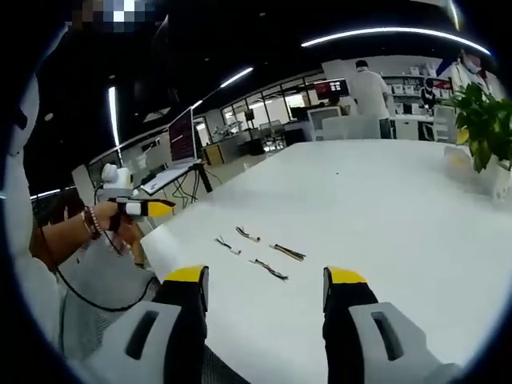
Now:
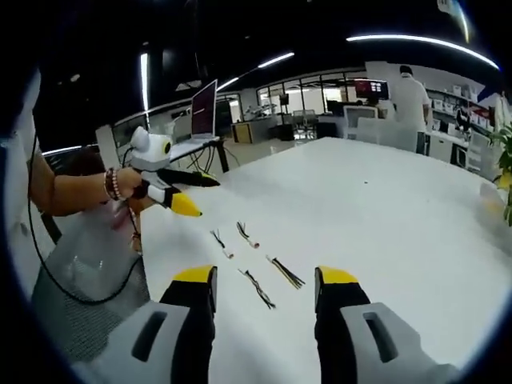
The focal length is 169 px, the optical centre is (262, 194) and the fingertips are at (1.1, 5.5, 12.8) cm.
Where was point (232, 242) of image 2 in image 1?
[236, 242]
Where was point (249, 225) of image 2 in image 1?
[246, 226]
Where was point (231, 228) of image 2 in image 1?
[232, 232]
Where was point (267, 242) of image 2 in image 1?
[266, 234]
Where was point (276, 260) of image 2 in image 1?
[277, 246]
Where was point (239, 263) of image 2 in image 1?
[247, 256]
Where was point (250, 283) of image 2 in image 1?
[261, 267]
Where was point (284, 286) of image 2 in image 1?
[291, 263]
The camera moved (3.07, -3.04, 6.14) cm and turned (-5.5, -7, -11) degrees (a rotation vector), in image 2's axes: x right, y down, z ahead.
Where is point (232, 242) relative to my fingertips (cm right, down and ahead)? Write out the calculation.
In image 1: (236, 242)
Lens distortion: small
Corrected for the turn = (236, 242) rotated by (5.5, 7, 11) degrees = (250, 221)
Shift in y = 221 - 242 = -21 px
Pixels from centre = 221 - 194 = 27 px
Depth = (focal length * move down - pixels from centre * move ahead) / shift = (169 * (-3.04) - 27 * 6.14) / (-21) = (-513.76 - 165.78) / (-21) = -679.54 / (-21) = 32.4 cm
Right of the camera ≈ -5.9 cm
Down from the camera ≈ 9.6 cm
From the fingertips = (right, down, depth) - fingertips = (-5.9, 9.6, 32.4) - (1.1, 5.5, 12.8) = (-7.0, 4.1, 19.6) cm
Between the fingers? no
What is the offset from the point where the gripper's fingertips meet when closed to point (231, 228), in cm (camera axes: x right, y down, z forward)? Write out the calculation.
In image 1: (232, 232)
Lens distortion: small
Corrected for the turn = (232, 232) rotated by (5.5, 7, 11) degrees = (248, 211)
Shift in x = 248 - 231 = 17 px
Pixels from centre = 248 - 262 = -14 px
Depth = (focal length * move right - pixels from centre * move ahead) / shift = (169 * 3.07 - (-14) * 6.14) / 17 = (518.83 - (-85.96)) / 17 = 604.79 / 17 = 35.6 cm
Right of the camera = (x - centre x) * depth / focal length = (231 - 262) * 35.6 / 169 = -6.5 cm
Down from the camera = (y - centre y) * depth / focal length = (228 - 194) * 35.6 / 169 = 7.2 cm
From the fingertips = (right, down, depth) - fingertips = (-6.5, 7.2, 35.6) - (1.1, 5.5, 12.8) = (-7.6, 1.7, 22.8) cm
Between the fingers? no
